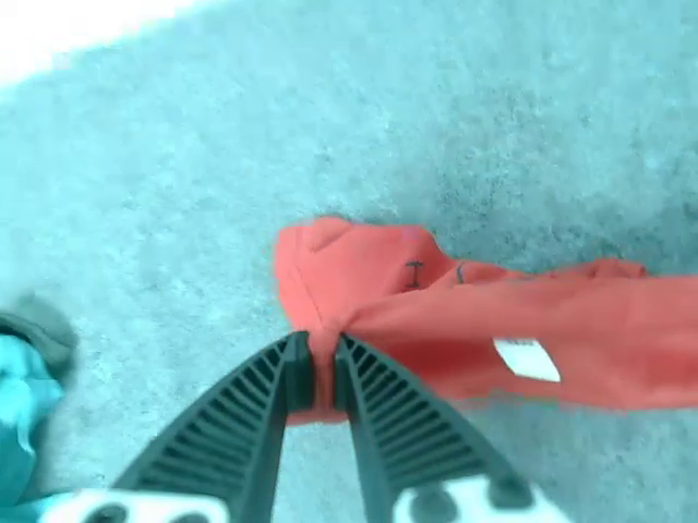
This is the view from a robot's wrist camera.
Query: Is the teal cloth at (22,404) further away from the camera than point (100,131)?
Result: no
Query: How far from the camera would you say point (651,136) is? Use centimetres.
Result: 31.1
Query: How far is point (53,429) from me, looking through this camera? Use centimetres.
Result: 32.0
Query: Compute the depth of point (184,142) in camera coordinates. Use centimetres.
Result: 34.9
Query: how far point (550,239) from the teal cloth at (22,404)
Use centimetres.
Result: 33.6
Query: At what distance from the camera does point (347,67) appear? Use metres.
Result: 0.329
